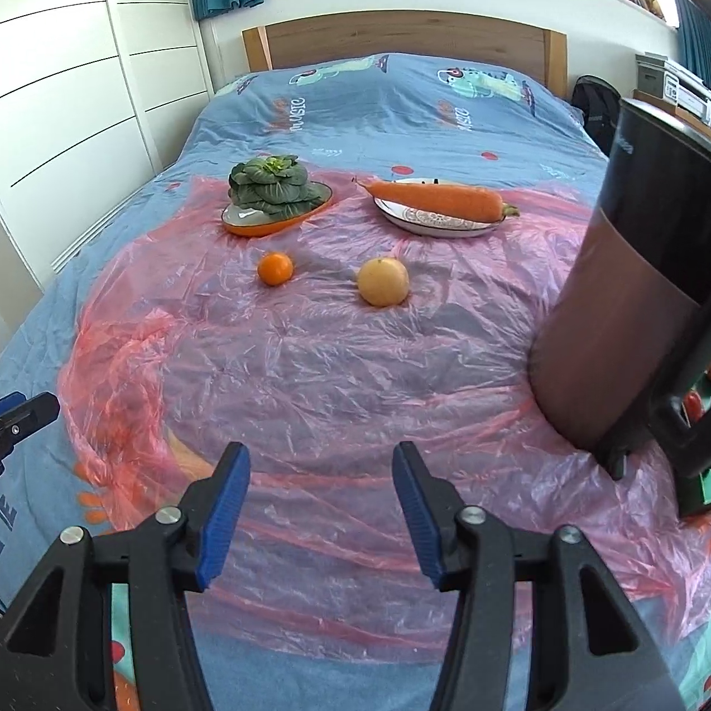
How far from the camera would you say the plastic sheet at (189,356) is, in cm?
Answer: about 31.1 centimetres
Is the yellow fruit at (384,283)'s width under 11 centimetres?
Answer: yes
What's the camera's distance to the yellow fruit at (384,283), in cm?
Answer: about 31.2 centimetres
